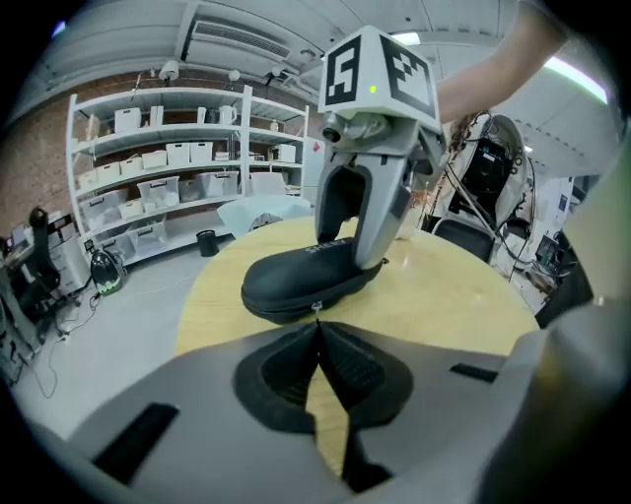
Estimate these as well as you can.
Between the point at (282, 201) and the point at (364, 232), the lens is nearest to the point at (364, 232).
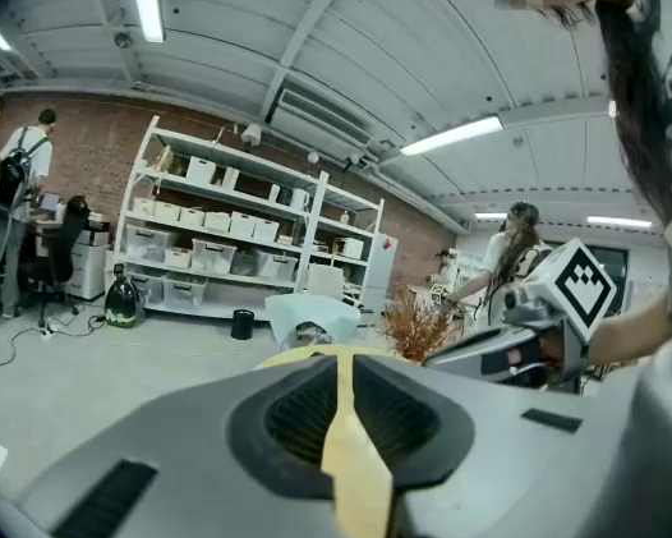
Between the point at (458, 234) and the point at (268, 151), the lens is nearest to the point at (268, 151).
